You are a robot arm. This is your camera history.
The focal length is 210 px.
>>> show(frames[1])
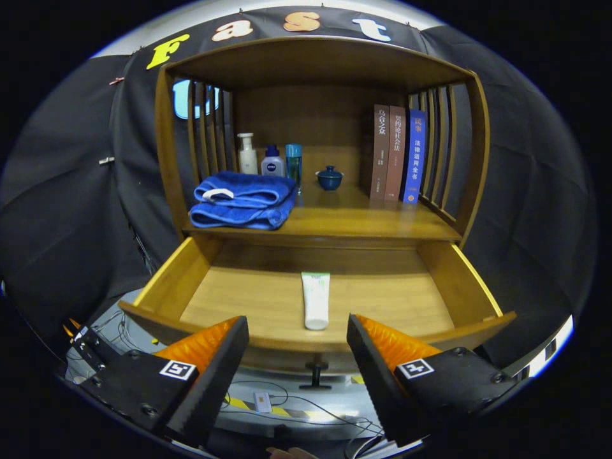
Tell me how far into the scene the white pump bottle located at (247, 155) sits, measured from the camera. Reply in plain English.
The white pump bottle located at (247, 155) sits about 48.5 cm away.
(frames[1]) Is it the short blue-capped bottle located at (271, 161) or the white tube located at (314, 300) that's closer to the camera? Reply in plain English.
The white tube is closest.
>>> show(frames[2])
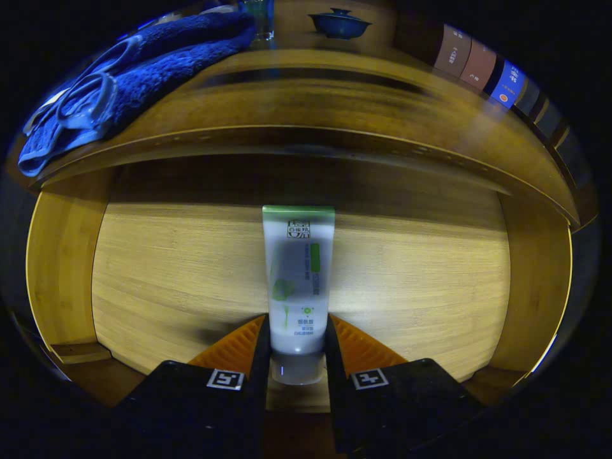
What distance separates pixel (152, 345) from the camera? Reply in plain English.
It's 13.5 cm away.
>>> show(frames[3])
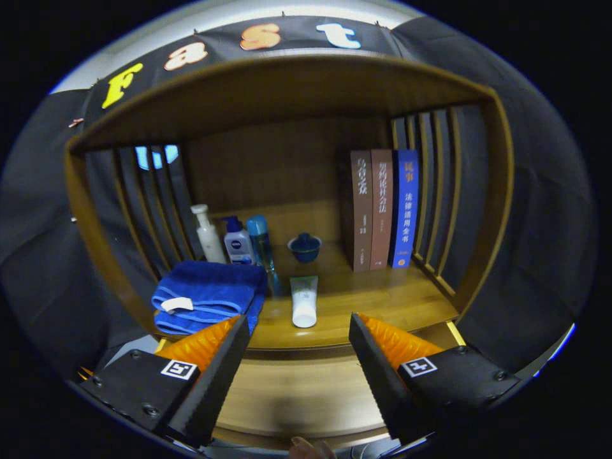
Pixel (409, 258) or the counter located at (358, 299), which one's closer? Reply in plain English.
Closer: the counter located at (358, 299)
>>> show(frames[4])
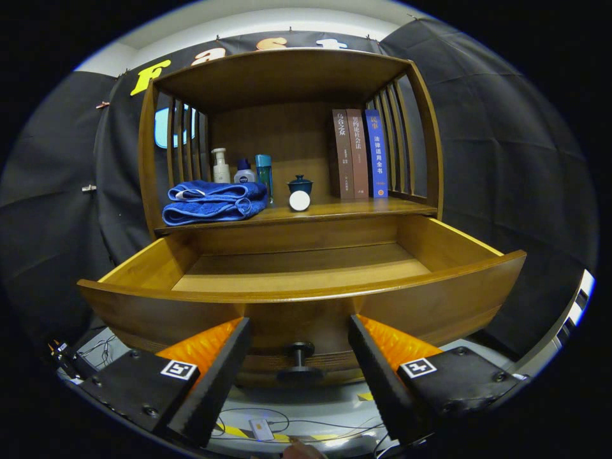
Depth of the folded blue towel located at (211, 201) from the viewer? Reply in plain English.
The camera is 33.0 cm from the folded blue towel located at (211, 201).
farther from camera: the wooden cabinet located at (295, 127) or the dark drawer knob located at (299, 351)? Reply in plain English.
That's the wooden cabinet.
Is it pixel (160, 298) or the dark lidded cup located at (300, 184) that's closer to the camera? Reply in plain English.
Pixel (160, 298) sits closer.
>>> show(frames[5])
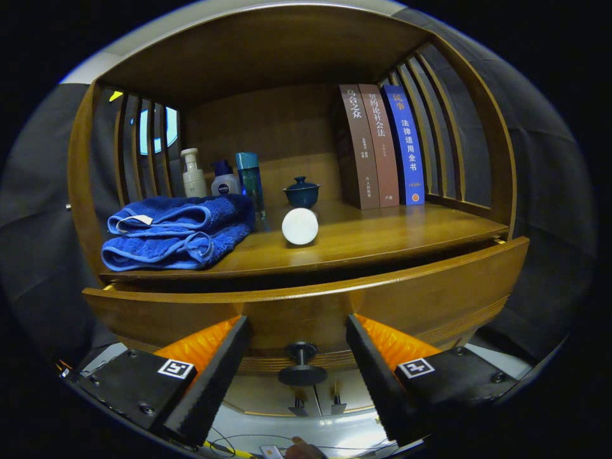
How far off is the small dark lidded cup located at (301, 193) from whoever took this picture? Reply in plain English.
Around 37.3 cm.
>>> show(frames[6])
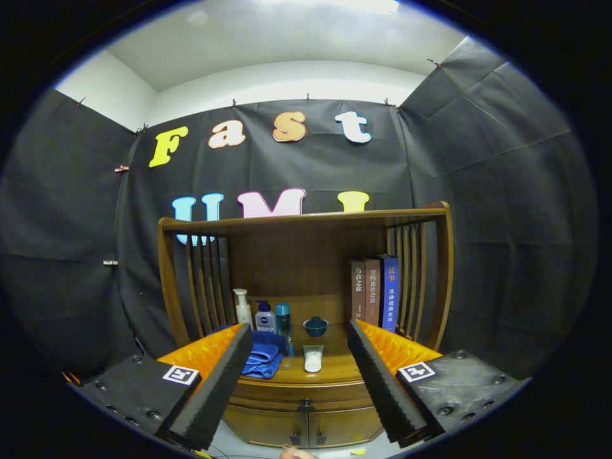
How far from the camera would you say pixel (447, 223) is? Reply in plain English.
32.6 cm or so.
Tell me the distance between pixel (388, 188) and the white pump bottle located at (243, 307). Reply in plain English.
Around 99.6 cm.
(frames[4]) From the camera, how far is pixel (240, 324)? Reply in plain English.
Around 11.8 cm.
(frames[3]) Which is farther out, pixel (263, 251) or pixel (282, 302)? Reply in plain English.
Farther: pixel (263, 251)
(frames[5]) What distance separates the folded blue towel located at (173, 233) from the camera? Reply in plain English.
17.9 cm or so.
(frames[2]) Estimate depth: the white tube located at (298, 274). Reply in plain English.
The depth is 11.3 cm.
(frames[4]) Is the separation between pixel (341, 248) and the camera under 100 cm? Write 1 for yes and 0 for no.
1
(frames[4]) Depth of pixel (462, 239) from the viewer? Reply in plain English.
That's 23.8 cm.
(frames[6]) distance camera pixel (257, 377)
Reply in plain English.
Its depth is about 32.4 cm.
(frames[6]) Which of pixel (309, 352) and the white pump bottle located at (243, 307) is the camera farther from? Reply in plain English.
The white pump bottle located at (243, 307) is more distant.
